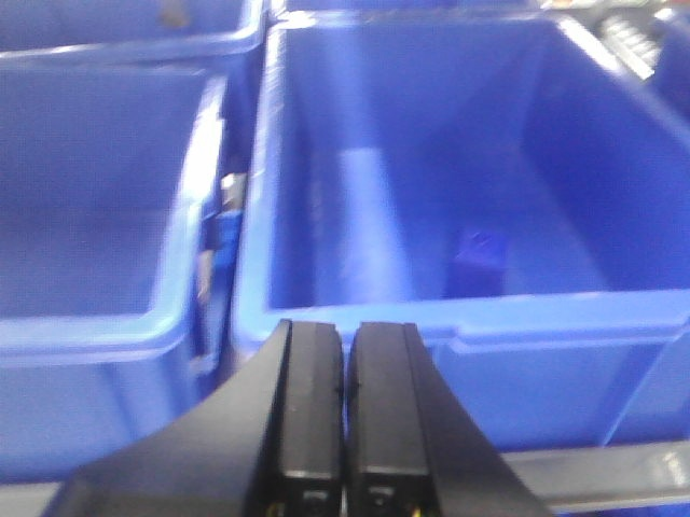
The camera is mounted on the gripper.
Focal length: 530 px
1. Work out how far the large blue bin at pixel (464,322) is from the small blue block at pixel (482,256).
0.178 metres
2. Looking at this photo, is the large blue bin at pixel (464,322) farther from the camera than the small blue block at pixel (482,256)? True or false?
false
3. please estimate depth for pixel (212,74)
0.525 metres
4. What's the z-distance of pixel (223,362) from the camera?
0.429 metres
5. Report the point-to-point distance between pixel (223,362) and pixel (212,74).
0.279 metres
